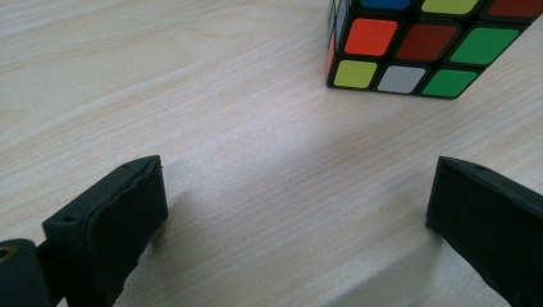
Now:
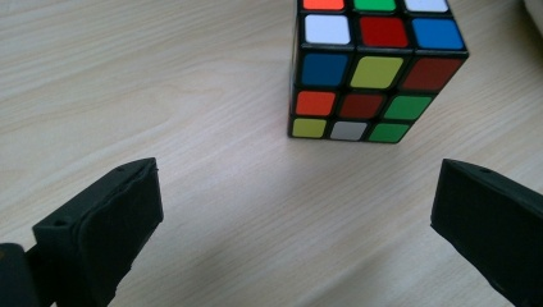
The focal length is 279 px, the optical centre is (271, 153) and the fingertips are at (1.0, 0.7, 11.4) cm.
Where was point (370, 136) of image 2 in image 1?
[426, 88]
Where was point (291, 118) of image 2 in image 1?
[335, 60]
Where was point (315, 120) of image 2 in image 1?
[364, 64]
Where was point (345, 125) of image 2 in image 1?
[398, 72]
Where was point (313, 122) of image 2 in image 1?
[361, 65]
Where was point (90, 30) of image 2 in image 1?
out of view
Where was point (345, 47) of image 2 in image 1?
out of view
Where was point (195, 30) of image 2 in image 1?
out of view
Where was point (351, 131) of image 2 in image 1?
[404, 80]
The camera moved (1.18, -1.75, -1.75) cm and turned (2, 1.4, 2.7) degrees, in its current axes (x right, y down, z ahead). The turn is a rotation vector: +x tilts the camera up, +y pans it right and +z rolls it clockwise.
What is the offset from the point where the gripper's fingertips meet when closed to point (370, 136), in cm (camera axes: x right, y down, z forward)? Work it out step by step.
Match in image 1: (426, 88)
Lens distortion: small
With the camera's turn undone = (426, 88) rotated by (-2, -1.4, -2.7) degrees = (413, 92)
Parallax in y = 92 - 136 = -44 px
Pixels from centre = 92 - 153 = -61 px
Depth = (focal length * move down - pixels from centre * move ahead) / parallax = (279 * (-1.75) - (-61) * (-1.75)) / (-44) = (-488.25 - 106.75) / (-44) = -595 / (-44) = 13.5 cm
Right of the camera = (x - centre x) * depth / focal length = (370 - 271) * 13.5 / 279 = 4.8 cm
Down from the camera = (y - centre y) * depth / focal length = (136 - 153) * 13.5 / 279 = -0.8 cm
From the fingertips = (right, down, depth) - fingertips = (4.8, -0.8, 13.5) - (1.0, 0.7, 11.4) = (3.8, -1.5, 2.1) cm
Between the fingers? no
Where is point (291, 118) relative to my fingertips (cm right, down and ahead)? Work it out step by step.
Match in image 1: (335, 60)
Lens distortion: small
With the camera's turn undone = (335, 60) rotated by (-2, -1.4, -2.7) degrees = (323, 68)
Parallax in y = 68 - 118 = -50 px
Pixels from centre = 68 - 153 = -85 px
Depth = (focal length * move down - pixels from centre * move ahead) / parallax = (279 * (-1.75) - (-85) * (-1.75)) / (-50) = (-488.25 - 148.75) / (-50) = -637 / (-50) = 12.7 cm
Right of the camera = (x - centre x) * depth / focal length = (291 - 271) * 12.7 / 279 = 0.9 cm
Down from the camera = (y - centre y) * depth / focal length = (118 - 153) * 12.7 / 279 = -1.6 cm
From the fingertips = (right, down, depth) - fingertips = (0.9, -1.6, 12.7) - (1.0, 0.7, 11.4) = (-0.1, -2.3, 1.3) cm
Between the fingers? no
